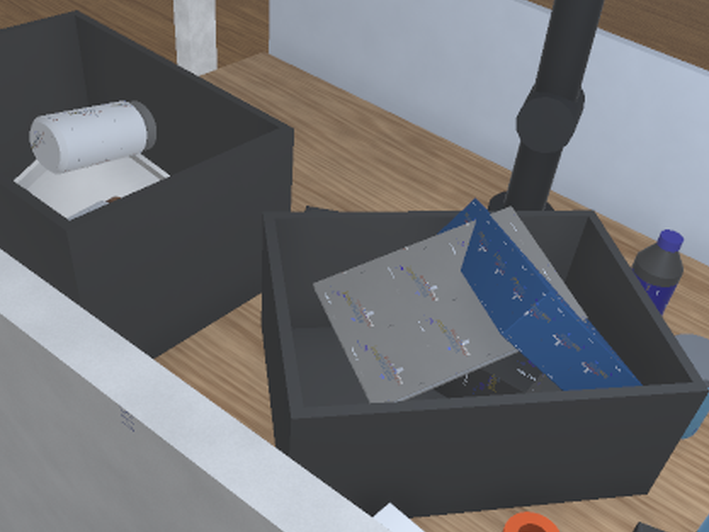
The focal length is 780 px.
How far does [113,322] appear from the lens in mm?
837

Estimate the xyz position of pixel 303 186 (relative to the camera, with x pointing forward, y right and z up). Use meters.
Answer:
(1.239, -0.078, 0.122)

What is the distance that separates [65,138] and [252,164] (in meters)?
0.204

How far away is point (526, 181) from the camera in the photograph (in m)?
1.129

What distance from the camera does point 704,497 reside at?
2.716 ft

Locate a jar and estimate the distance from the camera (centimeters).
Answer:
(92, 135), 92.1 centimeters

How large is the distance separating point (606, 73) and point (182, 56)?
1.531m

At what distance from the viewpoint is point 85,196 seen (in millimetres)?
1015

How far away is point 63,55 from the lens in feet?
3.654

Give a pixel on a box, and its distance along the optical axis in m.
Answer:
(534, 310), 0.703 m

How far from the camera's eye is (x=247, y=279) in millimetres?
991

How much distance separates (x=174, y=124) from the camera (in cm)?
106.0

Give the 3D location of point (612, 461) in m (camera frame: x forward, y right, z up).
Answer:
(0.770, 0.265, -0.200)

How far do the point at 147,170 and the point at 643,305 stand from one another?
632 millimetres

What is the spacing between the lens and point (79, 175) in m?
1.026

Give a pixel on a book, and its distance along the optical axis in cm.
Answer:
(422,313), 79.5 cm
